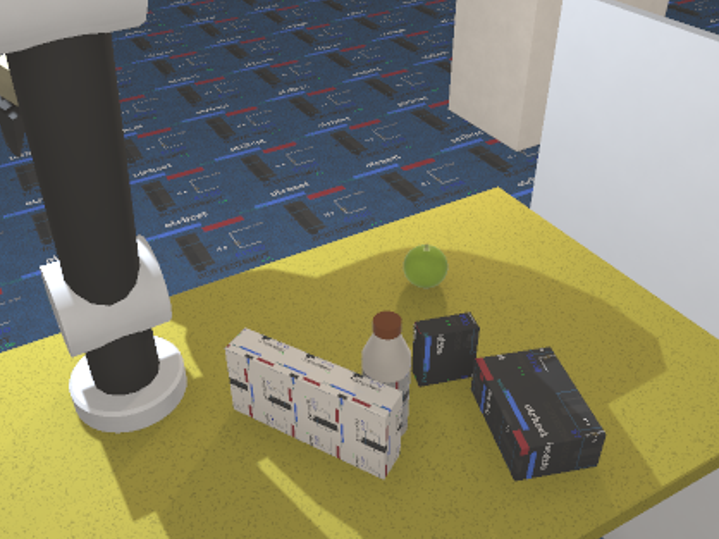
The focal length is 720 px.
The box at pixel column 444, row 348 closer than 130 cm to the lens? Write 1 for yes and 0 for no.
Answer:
1
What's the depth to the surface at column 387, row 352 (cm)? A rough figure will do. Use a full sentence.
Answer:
Looking through the camera, the surface at column 387, row 352 is about 75 cm away.
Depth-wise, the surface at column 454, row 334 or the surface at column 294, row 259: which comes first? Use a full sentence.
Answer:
Between the surface at column 454, row 334 and the surface at column 294, row 259, the lens is nearest to the surface at column 454, row 334.
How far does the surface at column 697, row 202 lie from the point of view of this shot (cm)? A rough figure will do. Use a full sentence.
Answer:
The distance between the lens and the surface at column 697, row 202 is 104 cm.
